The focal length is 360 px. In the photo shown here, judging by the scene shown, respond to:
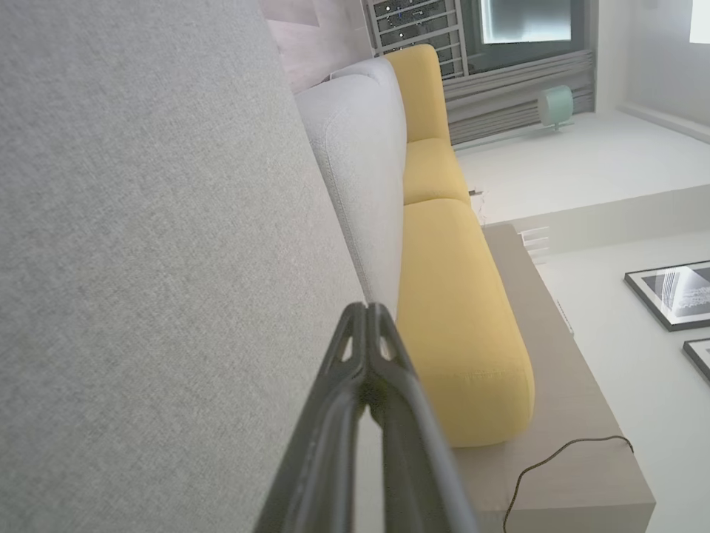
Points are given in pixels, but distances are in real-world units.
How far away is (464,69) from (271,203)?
11.883 feet

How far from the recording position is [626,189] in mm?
1940

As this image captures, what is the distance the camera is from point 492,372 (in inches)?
33.15

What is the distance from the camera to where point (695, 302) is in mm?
1532

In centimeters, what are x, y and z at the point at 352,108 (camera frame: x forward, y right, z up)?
(85.5, -0.7, 37.9)

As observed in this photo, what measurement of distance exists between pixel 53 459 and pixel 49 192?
3.92 inches

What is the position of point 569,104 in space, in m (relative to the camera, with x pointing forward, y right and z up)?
(2.969, 1.825, 1.380)

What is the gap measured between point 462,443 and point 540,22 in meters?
3.619

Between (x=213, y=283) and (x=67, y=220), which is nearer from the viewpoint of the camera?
(x=67, y=220)

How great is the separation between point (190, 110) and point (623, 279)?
211.9 cm

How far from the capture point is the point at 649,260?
181.6 cm

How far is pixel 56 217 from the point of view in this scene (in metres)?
0.138

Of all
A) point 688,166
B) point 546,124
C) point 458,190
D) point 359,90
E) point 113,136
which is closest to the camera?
point 113,136

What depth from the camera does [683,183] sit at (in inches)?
72.80

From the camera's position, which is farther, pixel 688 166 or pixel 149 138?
pixel 688 166

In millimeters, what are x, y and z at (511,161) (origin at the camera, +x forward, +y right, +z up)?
(2680, 1180, 798)

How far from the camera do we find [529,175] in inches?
93.70

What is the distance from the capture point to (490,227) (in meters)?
1.960

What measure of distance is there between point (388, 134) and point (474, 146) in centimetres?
212.0

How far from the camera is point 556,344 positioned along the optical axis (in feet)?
3.969

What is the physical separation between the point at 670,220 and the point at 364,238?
6.708 feet

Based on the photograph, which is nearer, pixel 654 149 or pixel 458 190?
pixel 458 190

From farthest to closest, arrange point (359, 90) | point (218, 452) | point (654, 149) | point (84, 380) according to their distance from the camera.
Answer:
point (654, 149) > point (359, 90) > point (218, 452) > point (84, 380)
